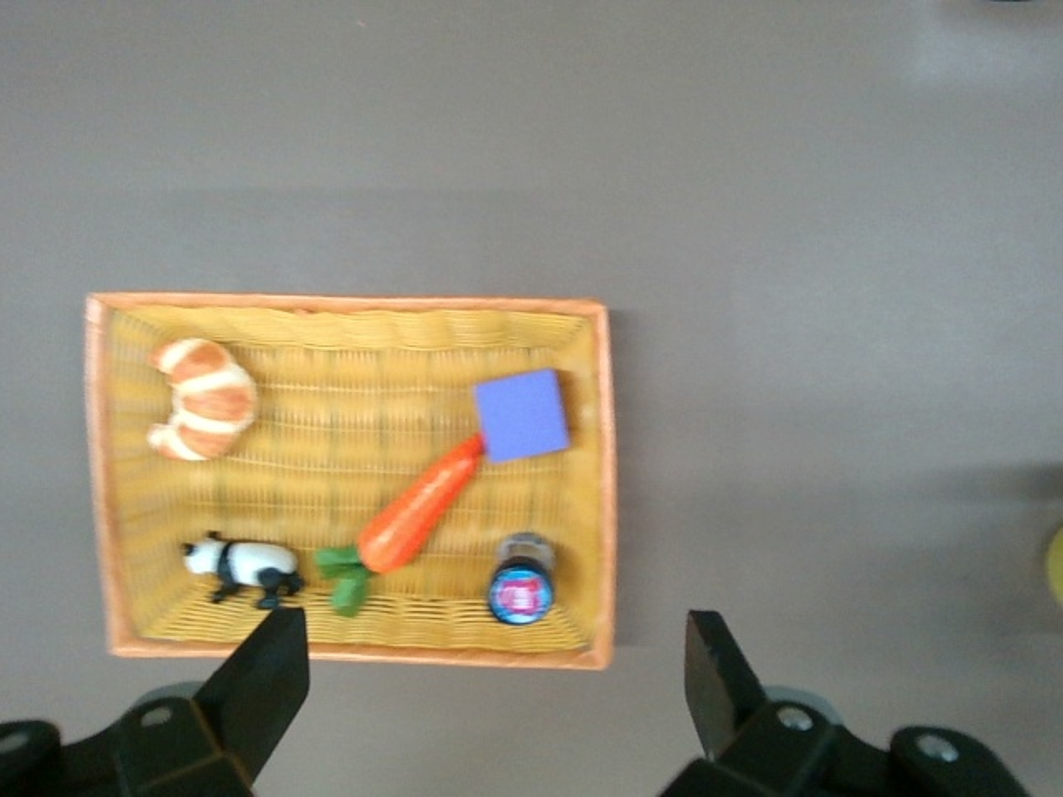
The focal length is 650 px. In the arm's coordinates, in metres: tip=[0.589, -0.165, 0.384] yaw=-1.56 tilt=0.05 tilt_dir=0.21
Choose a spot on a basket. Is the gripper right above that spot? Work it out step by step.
Basket: at (362, 381)
Going straight down, the gripper lands at: (530, 463)
Gap right in the image ~ -0.140 m
Gap up in the image ~ 0.072 m
Image right, in the arm's axes = (cos(yaw), sin(yaw)) = (cos(-1.56), sin(-1.56)) = (0.011, -1.000)
Image up, in the arm's axes = (-sin(yaw), cos(yaw)) = (1.000, 0.011)
Move = gap right * image right + gap up * image up = -0.140 * (0.011, -1.000) + 0.072 * (1.000, 0.011) = (0.070, 0.141) m
New position = tip + move = (0.589, -0.165) + (0.070, 0.141) = (0.659, -0.024) m
Distance to move = sqrt(0.070**2 + 0.141**2) = 0.157 m
Lined up (within 0.02 m)? 0.157 >= 0.02, so no
